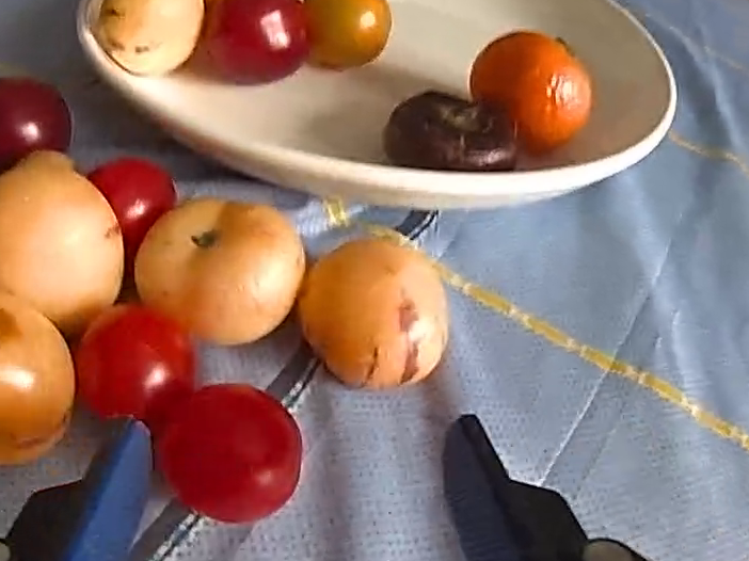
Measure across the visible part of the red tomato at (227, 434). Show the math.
Physical size ≈ 3.0 cm
Edge pixels: (227, 384), (227, 523)
Apparent size = 523 − 384 = 139 px
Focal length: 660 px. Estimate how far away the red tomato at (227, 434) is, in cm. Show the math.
Depth = focal length × physical size ÷ apparent size = 660 × 3.0 ÷ 139 = 14.2 cm
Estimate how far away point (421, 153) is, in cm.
19.8
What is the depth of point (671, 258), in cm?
21.5
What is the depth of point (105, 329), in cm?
14.7
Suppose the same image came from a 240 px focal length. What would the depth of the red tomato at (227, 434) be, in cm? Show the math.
Depth = focal length × physical size ÷ apparent size = 240 × 3.0 ÷ 139 = 5.2 cm
